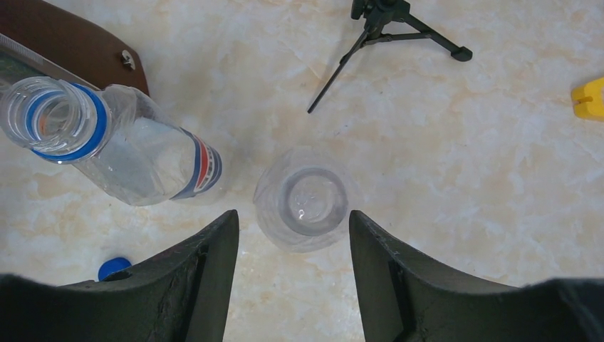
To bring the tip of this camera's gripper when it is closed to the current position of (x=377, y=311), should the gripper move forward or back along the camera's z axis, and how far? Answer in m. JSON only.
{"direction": "back", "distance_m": 0.053}

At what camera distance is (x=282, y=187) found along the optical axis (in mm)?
332

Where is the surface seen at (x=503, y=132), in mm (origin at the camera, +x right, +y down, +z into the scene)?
(224, -45, 341)

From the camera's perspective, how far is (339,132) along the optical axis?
1.109 feet

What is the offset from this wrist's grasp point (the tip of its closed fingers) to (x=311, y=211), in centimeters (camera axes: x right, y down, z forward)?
(1.4, 2.1, 18.1)

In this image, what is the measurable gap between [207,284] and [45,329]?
0.06 m

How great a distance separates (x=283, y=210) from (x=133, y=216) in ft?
0.53

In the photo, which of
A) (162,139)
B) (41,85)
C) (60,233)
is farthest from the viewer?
(60,233)

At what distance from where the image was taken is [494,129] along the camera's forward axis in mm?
341

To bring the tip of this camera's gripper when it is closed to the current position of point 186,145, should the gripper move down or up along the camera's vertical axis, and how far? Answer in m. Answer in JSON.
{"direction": "up", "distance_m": 0.037}

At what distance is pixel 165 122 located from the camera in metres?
0.18

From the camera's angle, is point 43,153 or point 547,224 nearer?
point 43,153

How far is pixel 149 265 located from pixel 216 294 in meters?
0.03

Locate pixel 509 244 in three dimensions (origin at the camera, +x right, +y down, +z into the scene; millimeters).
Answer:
(224, 77, 330)

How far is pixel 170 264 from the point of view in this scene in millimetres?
81

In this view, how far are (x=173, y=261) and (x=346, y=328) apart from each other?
11.22 inches

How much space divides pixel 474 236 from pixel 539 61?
21.5 centimetres

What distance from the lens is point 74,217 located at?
0.33 m

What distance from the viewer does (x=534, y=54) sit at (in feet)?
1.15

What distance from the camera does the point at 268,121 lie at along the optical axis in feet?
1.11

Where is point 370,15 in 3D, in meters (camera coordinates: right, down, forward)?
(0.062, -0.144, 0.279)

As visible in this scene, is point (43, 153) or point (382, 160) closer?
point (43, 153)

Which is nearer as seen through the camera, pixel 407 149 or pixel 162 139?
pixel 162 139

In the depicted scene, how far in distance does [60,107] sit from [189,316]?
0.09m

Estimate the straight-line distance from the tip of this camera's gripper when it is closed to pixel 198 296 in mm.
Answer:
69

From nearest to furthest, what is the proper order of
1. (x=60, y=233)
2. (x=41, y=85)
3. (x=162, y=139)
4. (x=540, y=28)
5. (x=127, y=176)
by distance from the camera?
1. (x=41, y=85)
2. (x=127, y=176)
3. (x=162, y=139)
4. (x=60, y=233)
5. (x=540, y=28)

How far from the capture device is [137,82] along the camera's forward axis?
321 mm
